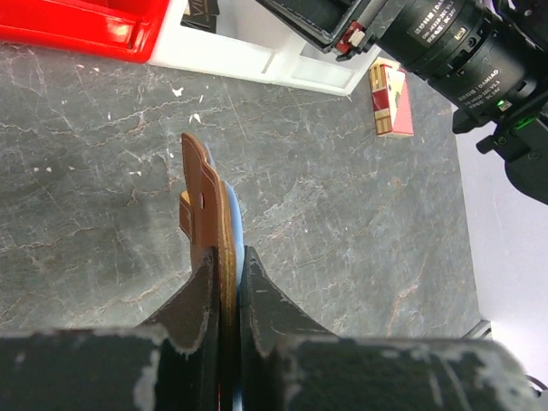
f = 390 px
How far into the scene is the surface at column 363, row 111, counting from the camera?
The camera is 0.51 m from the surface at column 363, row 111.
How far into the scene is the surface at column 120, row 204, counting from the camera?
The camera is 0.26 m from the surface at column 120, row 204.
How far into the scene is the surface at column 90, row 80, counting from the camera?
The camera is 0.25 m from the surface at column 90, row 80.
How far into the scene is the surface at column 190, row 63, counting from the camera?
The camera is 0.27 m from the surface at column 190, row 63.
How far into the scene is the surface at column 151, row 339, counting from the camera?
The camera is 0.03 m from the surface at column 151, row 339.
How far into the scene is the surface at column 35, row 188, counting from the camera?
The camera is 0.22 m from the surface at column 35, row 188.
